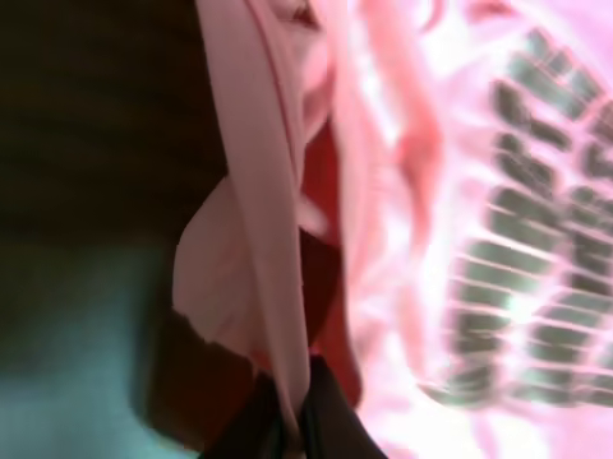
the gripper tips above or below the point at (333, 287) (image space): below
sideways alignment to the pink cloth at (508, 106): 9.5 centimeters to the right
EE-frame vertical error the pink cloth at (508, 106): 4.2 centimeters up
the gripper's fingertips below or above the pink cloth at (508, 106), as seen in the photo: below
